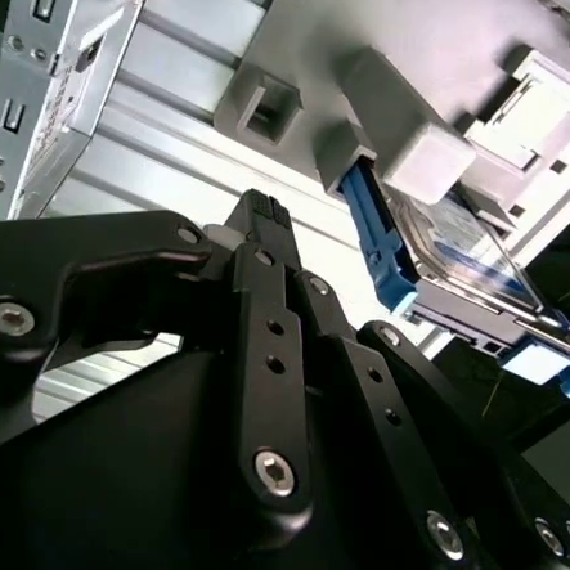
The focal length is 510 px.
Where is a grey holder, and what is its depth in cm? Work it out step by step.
Pixel: (403, 146)
Opposite edges: (373, 149), (424, 100)
Span in pixels = √((424 - 373)² + (149 - 100)²) = 71 px
Physical span ≈ 2.8 cm
Depth = focal length × physical span / span in pixels = 510 × 2.8 / 71 = 20.1 cm
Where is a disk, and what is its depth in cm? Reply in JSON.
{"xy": [458, 250], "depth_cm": 25.9}
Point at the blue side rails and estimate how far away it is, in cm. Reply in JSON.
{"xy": [376, 230], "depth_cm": 25.5}
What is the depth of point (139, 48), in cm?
31.4
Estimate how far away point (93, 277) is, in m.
0.093
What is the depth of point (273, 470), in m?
0.065
